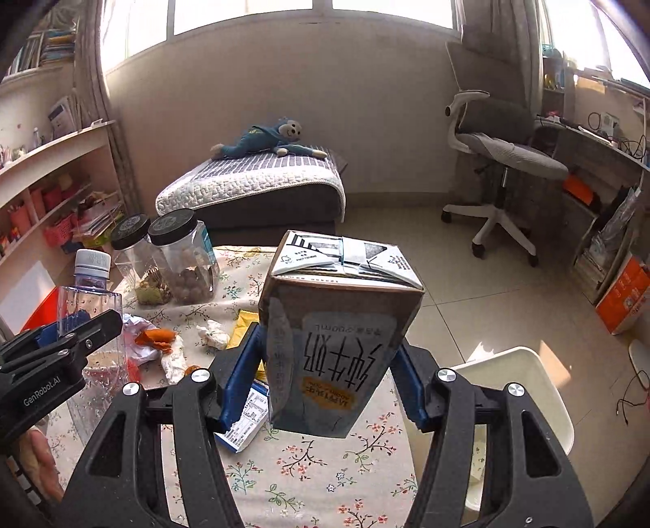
The range from the camera to the tabletop at pixel (325, 466) is 8.4 in.
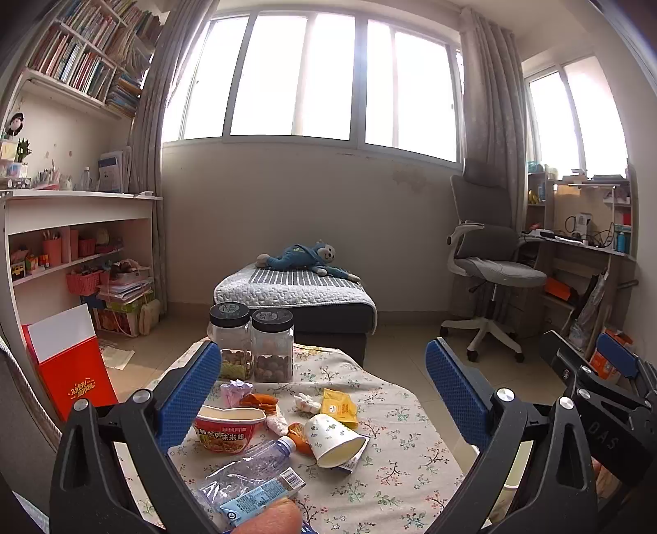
The range from the camera to pixel (267, 476) is 10.7 in.
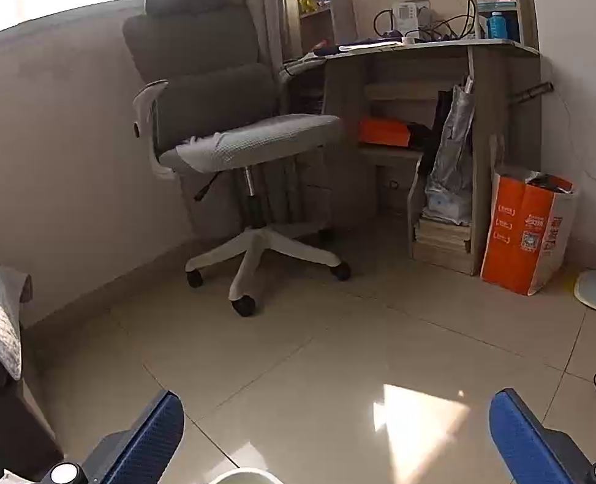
The range from the camera to the orange box at pixel (528, 227) is 34.7 in.
